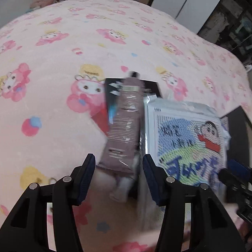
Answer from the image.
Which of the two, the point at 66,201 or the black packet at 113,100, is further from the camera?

black packet at 113,100

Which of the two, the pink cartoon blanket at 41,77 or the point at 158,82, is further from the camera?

point at 158,82

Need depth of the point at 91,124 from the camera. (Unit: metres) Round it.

0.16

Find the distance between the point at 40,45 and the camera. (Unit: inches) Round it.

7

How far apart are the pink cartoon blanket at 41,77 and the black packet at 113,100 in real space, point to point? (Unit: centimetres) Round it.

13

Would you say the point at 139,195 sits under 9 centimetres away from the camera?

No

